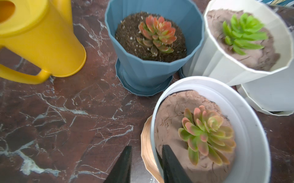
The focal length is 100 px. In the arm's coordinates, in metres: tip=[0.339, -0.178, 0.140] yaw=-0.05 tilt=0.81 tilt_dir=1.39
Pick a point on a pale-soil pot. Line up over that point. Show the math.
Pale-soil pot: pixel (248, 134)
Going straight down, the gripper lands at: (138, 137)
Offset right in the image ~ 0.125 m
Offset up in the image ~ 0.010 m
Image right, in the arm's axes = (cos(yaw), sin(yaw)) = (cos(-0.05), sin(-0.05)) = (0.999, -0.050)
Image up, in the arm's axes = (-sin(yaw), cos(yaw)) = (0.050, 0.999)
Move = offset right * image right + offset up * image up = 0.125 * (0.999, -0.050) + 0.010 * (0.050, 0.999) = (0.125, 0.004) m
Target = tip + move = (0.339, -0.178) + (0.125, 0.004) = (0.464, -0.174) m
Distance to move = sqrt(0.125**2 + 0.004**2) = 0.125 m
Lined up to begin with (within 0.02 m)? 0.125 >= 0.02, so no
